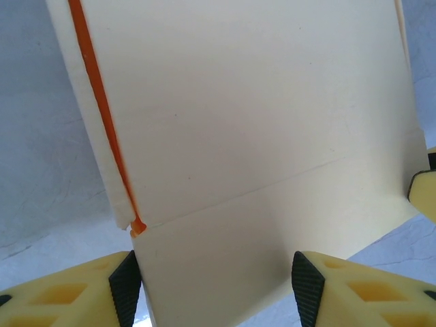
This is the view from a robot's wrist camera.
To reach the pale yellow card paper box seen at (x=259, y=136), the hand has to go right.
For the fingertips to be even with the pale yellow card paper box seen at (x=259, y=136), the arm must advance 0.8 inches.
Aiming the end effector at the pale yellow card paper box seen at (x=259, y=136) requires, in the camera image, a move up.
